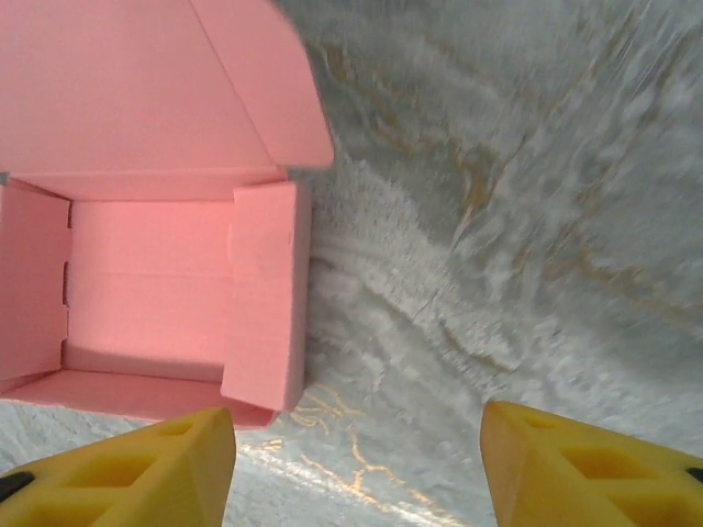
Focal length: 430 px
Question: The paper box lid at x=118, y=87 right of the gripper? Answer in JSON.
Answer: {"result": false}

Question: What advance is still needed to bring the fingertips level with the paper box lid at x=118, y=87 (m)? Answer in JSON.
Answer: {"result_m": 0.087}

